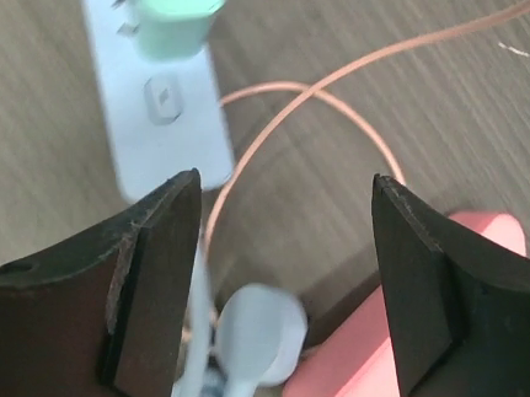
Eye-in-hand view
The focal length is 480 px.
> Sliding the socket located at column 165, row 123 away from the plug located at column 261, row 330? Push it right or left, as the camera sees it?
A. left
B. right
A.
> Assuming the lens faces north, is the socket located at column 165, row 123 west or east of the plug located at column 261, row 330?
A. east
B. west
B.
